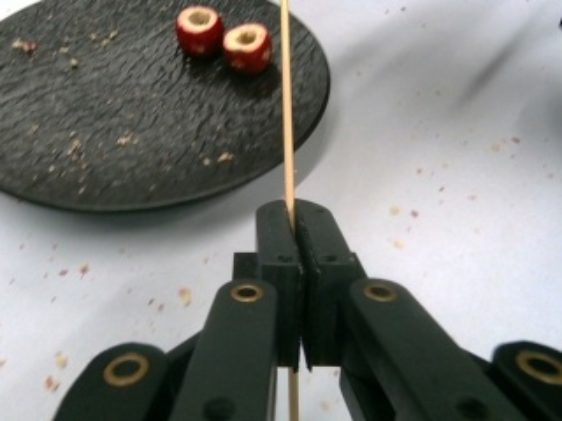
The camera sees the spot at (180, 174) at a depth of 17 centimeters.
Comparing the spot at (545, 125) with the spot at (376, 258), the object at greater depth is the spot at (545, 125).
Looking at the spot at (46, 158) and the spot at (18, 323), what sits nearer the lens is the spot at (18, 323).
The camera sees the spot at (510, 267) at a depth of 18 centimeters.
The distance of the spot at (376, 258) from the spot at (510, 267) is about 6 centimeters.
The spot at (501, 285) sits 17 centimeters from the camera.
